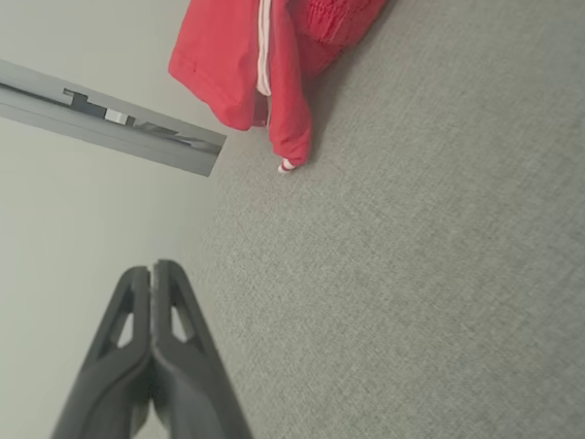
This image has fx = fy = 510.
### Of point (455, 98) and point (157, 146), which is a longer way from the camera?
Probably point (157, 146).

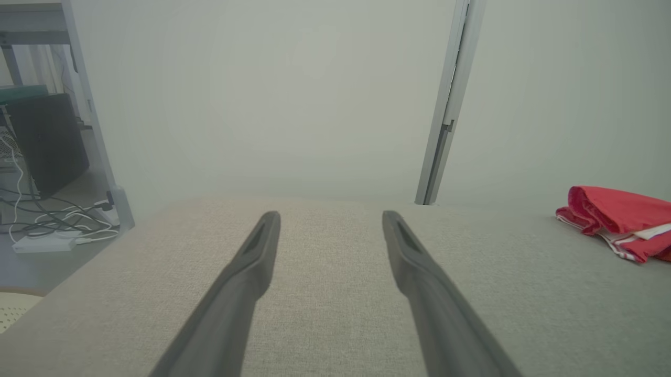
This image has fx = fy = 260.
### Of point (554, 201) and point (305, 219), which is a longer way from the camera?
Probably point (554, 201).

